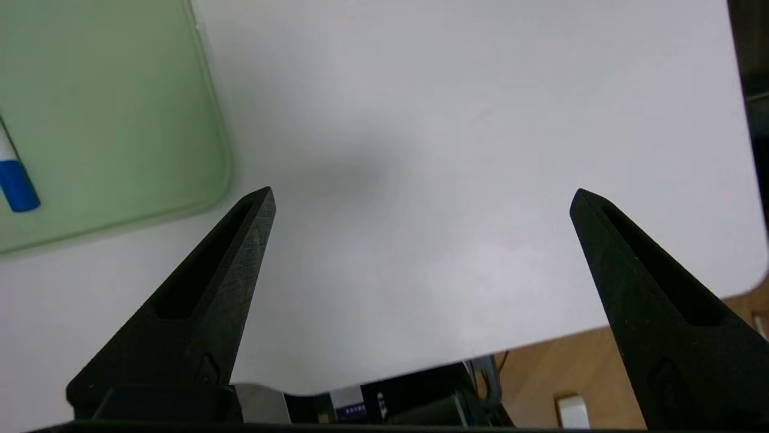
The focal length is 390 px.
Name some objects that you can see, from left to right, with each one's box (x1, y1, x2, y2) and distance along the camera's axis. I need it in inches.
1. blue and white marker: [0, 127, 40, 212], 11.6 in
2. green tray: [0, 0, 230, 253], 12.0 in

